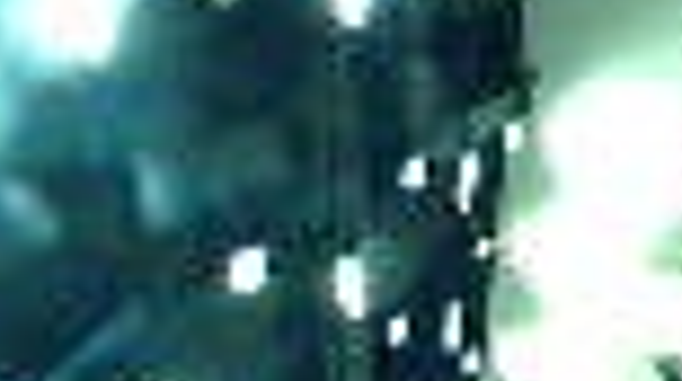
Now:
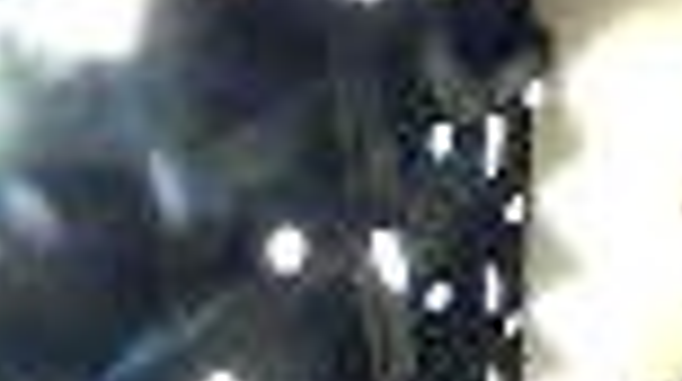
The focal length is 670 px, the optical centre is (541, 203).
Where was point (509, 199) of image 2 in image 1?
[478, 237]
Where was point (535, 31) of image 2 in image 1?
[519, 72]
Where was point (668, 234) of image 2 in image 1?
[634, 287]
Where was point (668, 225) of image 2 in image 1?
[635, 278]
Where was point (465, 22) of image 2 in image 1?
[449, 54]
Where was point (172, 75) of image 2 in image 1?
[156, 80]
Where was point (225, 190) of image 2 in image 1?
[197, 202]
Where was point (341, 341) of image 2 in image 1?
[297, 366]
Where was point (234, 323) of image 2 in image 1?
[194, 339]
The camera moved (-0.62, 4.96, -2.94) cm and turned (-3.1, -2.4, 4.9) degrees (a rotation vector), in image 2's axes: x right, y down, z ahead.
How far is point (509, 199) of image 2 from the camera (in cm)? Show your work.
Match in image 1: (478, 237)
Lens distortion: small
Without the rotation = (478, 237) rotated by (3.1, 2.4, -4.9) degrees = (508, 205)
Parallax in y = 205 - 199 = 6 px, too small to triangulate
Depth by eye ≈ 582.0 cm
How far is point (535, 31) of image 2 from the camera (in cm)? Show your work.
Match in image 1: (519, 72)
Lens distortion: small
Without the rotation = (519, 72) rotated by (3.1, 2.4, -4.9) degrees = (534, 35)
Parallax in y = 35 - 31 = 4 px, too small to triangulate
Depth by eye ≈ 550.7 cm
